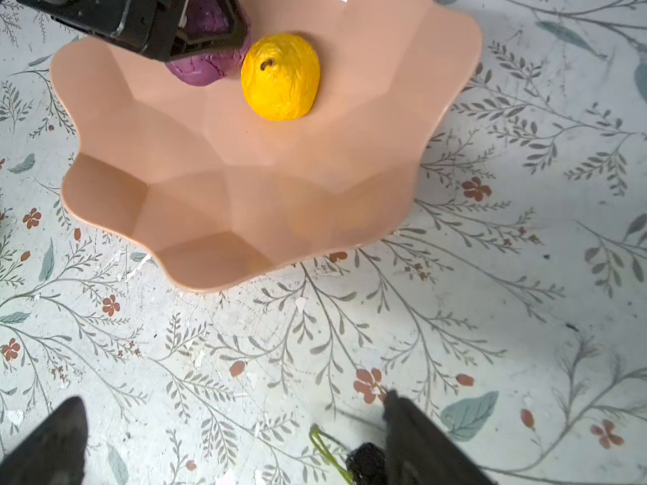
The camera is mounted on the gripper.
Question: distance from camera to pixel column 595, row 258?
1: 24.2 cm 2: 43.9 cm
Answer: 1

Question: How far is pixel column 103, row 223 to pixel column 412, row 226?
1: 18.7 cm 2: 34.9 cm
Answer: 1

Question: Quick one: depth of pixel column 289, row 279?
1: 8.3 cm 2: 24.6 cm 3: 17.1 cm 4: 11.9 cm
Answer: 2

